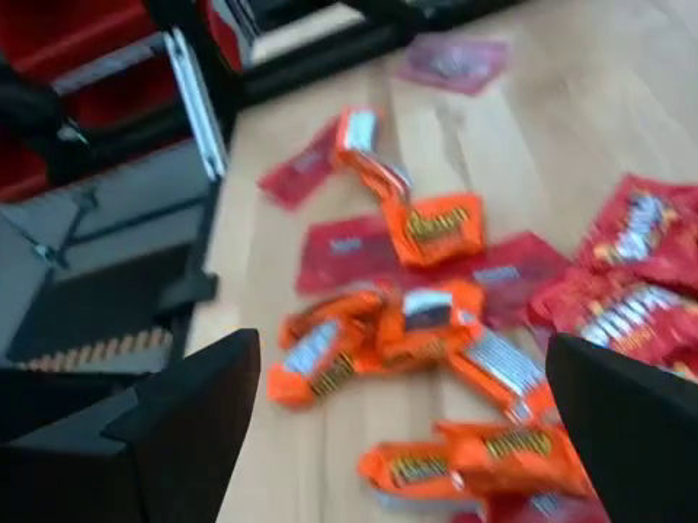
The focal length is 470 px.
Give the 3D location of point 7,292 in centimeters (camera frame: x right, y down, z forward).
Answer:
(-158.9, 14.7, 222.9)

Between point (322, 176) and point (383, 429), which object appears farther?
point (322, 176)

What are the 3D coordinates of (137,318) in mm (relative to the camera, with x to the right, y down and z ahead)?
(-781, 213, 1764)

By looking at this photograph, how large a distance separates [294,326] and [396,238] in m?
0.086

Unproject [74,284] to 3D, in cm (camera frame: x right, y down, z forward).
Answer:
(-119.4, 9.9, 208.3)

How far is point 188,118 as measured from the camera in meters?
0.558

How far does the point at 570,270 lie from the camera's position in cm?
25.8

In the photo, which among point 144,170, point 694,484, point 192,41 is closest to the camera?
point 694,484

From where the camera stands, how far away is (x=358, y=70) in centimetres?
52.0

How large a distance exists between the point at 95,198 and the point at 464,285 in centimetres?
267.0

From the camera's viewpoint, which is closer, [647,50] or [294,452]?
[294,452]

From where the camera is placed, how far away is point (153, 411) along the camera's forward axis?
2.60 inches

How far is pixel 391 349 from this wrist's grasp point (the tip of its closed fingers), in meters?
0.159

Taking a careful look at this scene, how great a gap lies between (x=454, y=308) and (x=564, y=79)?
0.246m

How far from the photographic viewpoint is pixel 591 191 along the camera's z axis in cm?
30.3

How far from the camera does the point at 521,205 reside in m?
0.318

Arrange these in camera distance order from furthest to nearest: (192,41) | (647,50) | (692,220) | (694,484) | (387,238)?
(192,41), (647,50), (387,238), (692,220), (694,484)

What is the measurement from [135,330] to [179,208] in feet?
2.107

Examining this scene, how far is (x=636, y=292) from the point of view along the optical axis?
0.226 metres

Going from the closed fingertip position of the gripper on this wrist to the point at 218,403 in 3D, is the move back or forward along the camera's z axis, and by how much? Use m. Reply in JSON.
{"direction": "back", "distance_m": 0.026}

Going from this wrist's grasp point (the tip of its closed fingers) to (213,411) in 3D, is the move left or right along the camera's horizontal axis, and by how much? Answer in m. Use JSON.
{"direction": "left", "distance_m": 0.036}

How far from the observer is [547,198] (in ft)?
1.028

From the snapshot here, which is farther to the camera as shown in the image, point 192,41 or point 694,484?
point 192,41

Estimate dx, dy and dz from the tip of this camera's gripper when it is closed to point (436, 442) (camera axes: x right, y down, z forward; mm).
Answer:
(30, 70, 123)

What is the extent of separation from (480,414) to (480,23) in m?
0.409

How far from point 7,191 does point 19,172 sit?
95 millimetres

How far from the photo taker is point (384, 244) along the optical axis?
1.086 feet
